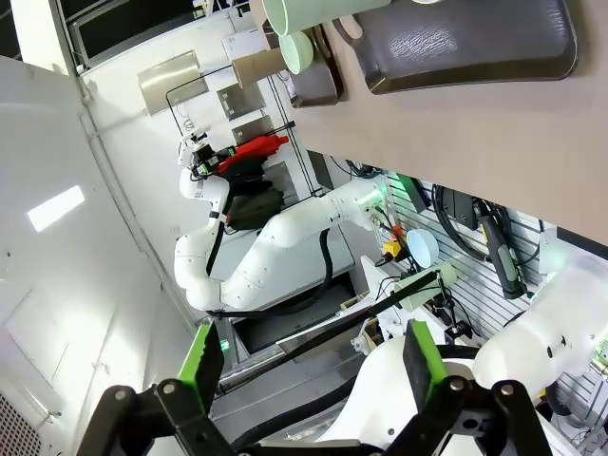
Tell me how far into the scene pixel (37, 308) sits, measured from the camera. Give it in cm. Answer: Approximately 166.5 centimeters
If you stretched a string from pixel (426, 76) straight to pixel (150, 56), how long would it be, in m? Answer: Approximately 4.227 meters
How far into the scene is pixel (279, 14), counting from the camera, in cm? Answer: Approximately 39.5 centimeters
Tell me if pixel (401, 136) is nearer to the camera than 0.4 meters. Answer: No
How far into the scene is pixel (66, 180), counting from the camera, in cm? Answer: Approximately 265.7 centimeters
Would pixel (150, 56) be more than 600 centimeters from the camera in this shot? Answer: No
